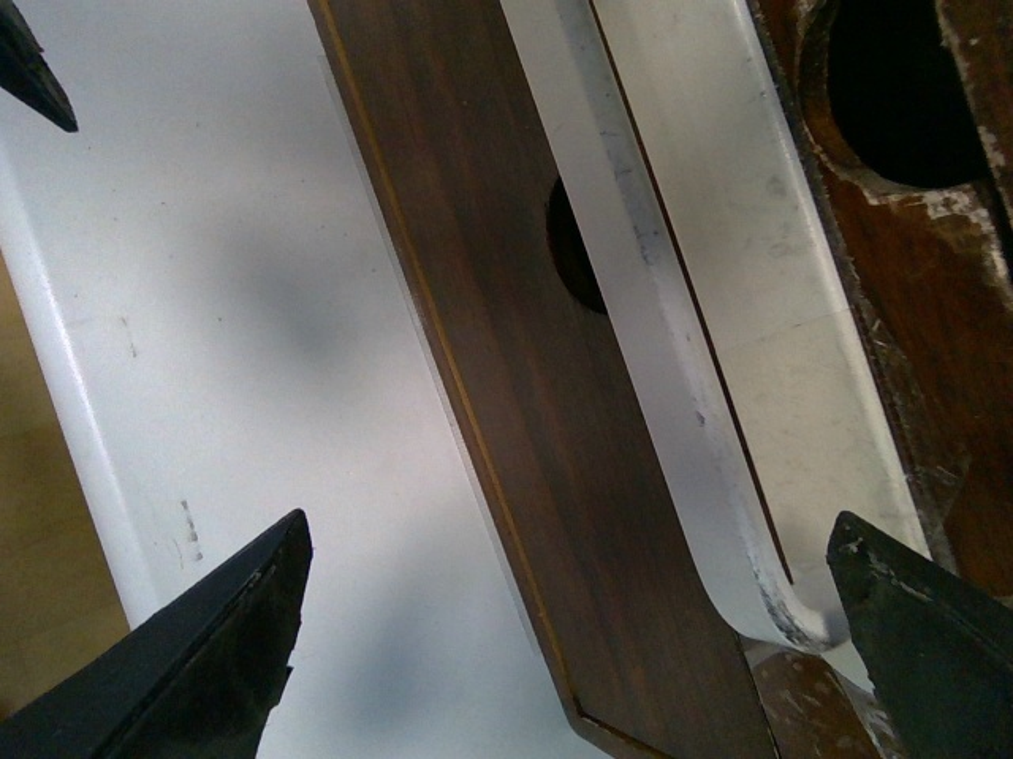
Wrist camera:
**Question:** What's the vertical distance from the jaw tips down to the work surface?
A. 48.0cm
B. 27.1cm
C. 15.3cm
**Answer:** C. 15.3cm

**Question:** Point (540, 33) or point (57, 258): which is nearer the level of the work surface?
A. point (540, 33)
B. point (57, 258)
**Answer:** B. point (57, 258)

